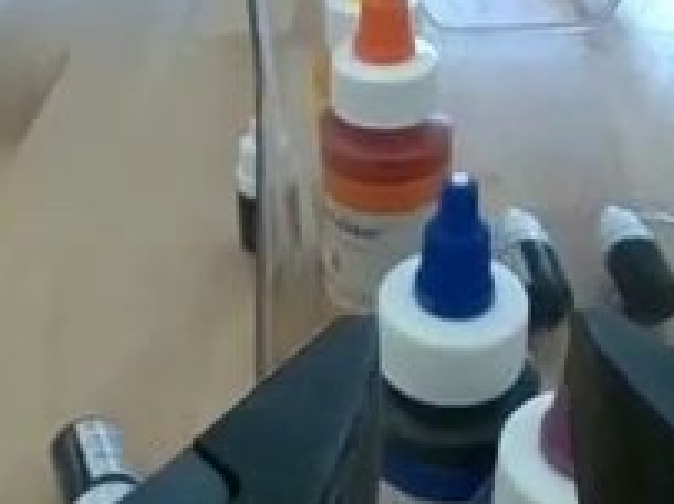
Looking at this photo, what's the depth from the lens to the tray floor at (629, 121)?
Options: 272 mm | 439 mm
439 mm
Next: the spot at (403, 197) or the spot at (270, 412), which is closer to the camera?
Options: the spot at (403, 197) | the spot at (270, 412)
the spot at (270, 412)
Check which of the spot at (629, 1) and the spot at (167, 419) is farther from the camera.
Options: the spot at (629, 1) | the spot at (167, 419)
the spot at (629, 1)
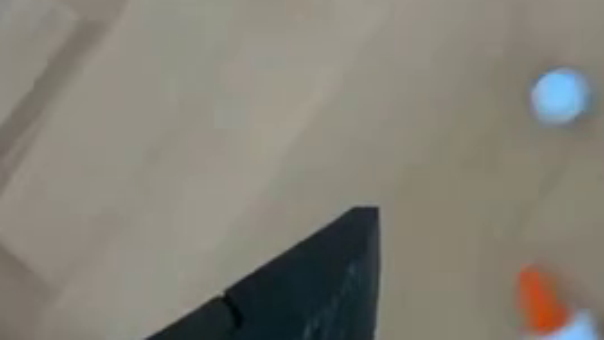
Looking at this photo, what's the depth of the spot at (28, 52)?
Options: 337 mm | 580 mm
337 mm
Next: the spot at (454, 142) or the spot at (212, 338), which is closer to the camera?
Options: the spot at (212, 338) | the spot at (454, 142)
the spot at (212, 338)
